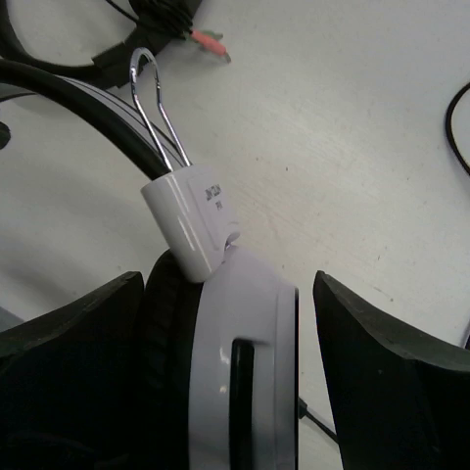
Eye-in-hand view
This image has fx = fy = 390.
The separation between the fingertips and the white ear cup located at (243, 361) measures 4.8 centimeters.
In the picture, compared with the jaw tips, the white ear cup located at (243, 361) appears lower.
